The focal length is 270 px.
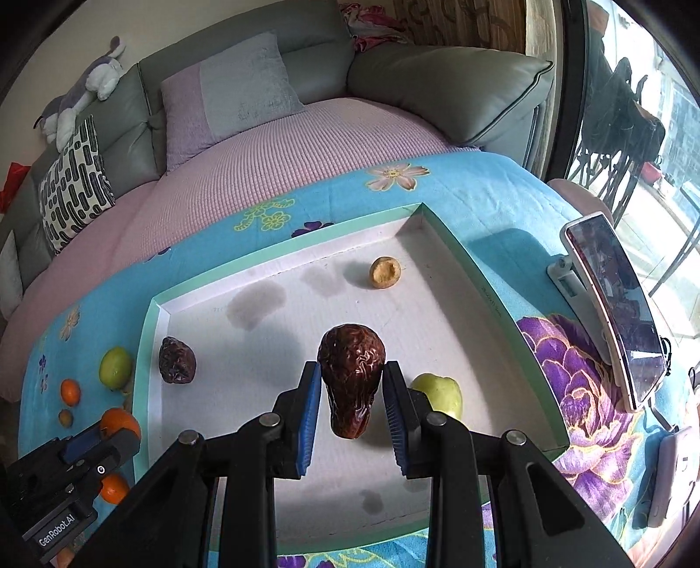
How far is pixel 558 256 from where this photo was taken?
0.684 ft

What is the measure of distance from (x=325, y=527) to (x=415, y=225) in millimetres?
260

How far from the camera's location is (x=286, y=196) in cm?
32.7

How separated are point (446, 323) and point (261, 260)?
6.63 inches

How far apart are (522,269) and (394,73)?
0.59m

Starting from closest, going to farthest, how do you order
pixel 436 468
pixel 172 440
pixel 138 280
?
pixel 436 468, pixel 172 440, pixel 138 280

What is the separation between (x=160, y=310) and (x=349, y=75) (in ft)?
2.83

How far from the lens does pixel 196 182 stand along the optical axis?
1.407ft

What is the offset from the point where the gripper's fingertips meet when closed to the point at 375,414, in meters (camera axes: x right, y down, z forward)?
(0.016, 0.038, 0.034)

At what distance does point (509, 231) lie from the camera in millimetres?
232

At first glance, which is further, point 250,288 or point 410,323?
point 250,288

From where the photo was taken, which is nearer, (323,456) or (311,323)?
(323,456)

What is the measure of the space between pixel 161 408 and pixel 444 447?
0.784 feet

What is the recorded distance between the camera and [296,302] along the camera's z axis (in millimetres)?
226

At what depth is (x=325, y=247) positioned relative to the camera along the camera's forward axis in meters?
0.24

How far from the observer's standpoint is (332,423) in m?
0.12

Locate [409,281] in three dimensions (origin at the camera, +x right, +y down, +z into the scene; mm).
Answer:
(50, -16, 218)

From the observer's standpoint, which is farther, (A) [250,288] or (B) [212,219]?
(B) [212,219]

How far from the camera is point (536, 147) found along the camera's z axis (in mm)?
414

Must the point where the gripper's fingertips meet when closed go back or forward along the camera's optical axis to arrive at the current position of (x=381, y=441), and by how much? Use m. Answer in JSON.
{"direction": "forward", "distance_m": 0.023}

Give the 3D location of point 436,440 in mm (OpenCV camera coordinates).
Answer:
(26, 42, 69)

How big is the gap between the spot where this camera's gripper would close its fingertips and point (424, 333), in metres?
0.08

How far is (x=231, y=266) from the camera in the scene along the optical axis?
0.762ft

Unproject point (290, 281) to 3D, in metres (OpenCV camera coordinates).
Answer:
(-0.053, -0.017, 0.241)

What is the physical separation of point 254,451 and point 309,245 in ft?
0.65

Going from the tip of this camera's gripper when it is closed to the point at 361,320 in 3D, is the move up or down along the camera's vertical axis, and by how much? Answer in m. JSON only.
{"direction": "up", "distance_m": 0.021}

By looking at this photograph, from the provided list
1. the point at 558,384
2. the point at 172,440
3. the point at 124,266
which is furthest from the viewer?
the point at 124,266
